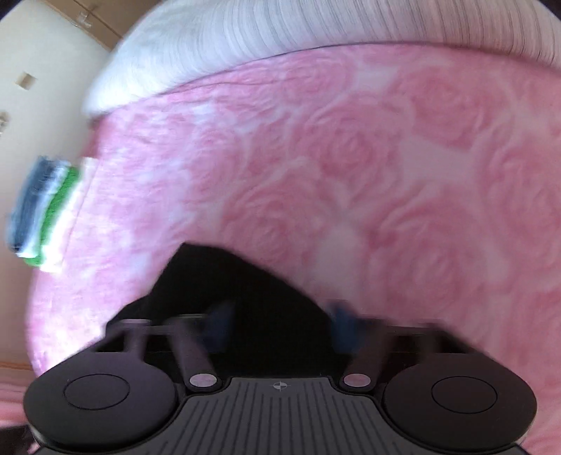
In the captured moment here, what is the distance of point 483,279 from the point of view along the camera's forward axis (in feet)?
0.57

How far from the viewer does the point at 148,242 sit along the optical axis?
338 mm

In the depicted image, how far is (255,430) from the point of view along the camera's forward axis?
0.04 metres

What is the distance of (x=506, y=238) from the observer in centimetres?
17.2

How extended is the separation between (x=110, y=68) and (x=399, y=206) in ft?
2.55

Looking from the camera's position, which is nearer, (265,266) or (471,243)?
(471,243)

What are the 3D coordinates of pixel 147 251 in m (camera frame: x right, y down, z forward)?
(-0.189, 0.006, 0.333)

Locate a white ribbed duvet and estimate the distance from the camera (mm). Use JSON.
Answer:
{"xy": [315, 38], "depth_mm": 277}

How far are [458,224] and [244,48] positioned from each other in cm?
38.6

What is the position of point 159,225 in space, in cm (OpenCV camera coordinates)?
(-17.1, -3.0, 33.8)

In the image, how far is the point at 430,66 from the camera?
0.24m

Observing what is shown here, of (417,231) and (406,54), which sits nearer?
(417,231)

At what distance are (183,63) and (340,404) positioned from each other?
55.0cm

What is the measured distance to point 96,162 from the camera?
516 mm

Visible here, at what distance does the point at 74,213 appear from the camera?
49.0 centimetres

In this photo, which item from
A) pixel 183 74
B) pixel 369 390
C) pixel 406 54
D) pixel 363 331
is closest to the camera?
pixel 369 390

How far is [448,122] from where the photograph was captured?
0.710 feet

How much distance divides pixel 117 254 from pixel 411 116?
1.472ft
